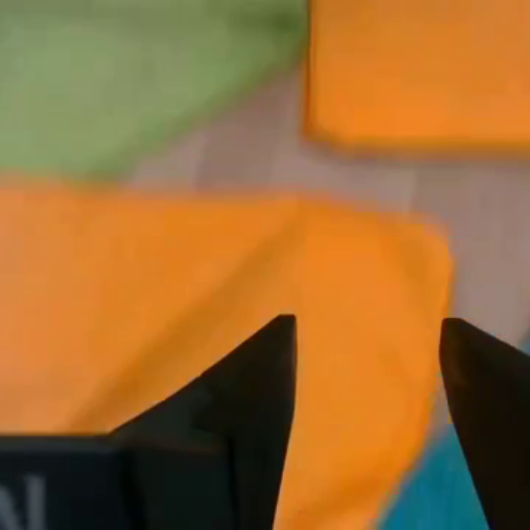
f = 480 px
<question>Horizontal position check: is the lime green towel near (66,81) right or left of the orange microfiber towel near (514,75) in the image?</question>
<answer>left</answer>
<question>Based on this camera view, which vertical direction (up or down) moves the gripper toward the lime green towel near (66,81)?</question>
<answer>up</answer>
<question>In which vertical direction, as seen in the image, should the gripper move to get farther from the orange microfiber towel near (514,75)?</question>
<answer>down</answer>
